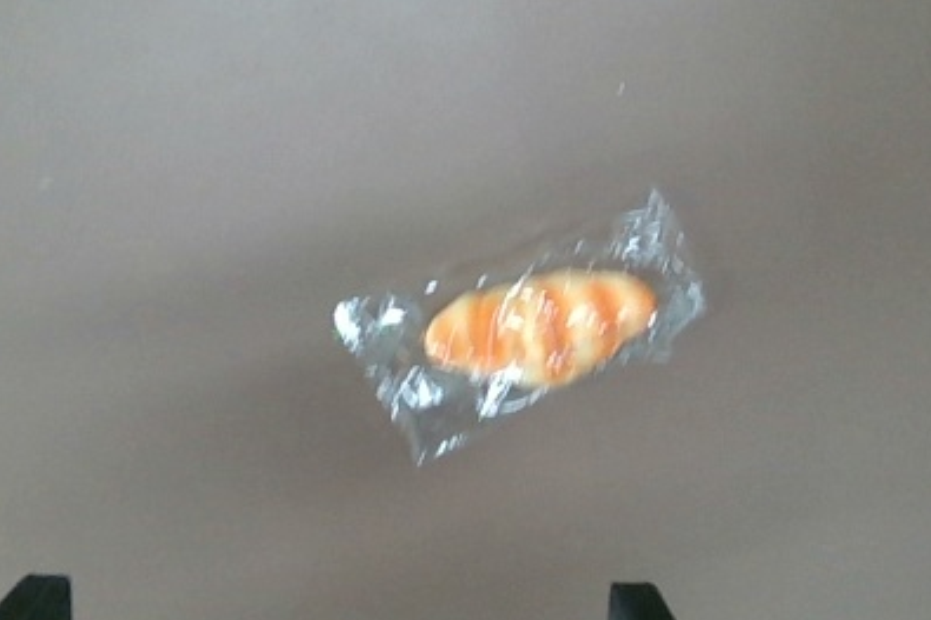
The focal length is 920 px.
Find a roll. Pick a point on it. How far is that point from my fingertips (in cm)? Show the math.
Where the fingertips would meet: pixel (332, 548), depth ≈ 16.3 cm
Roll: pixel (536, 333), depth ≈ 52.9 cm
Ahead = object depth − fingertip depth = 52.9 − 16.3 = 36.6 cm
Right of the fingertips ≈ 9.1 cm
Down from the fingertips ≈ -0.7 cm
Total distance = √(ahead² + right² + down²) = √(36.6² + 9.1² + (-0.7)²) = 37.7 cm
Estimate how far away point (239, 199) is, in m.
0.531
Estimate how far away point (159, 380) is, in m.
0.545
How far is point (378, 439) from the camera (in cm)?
55.5
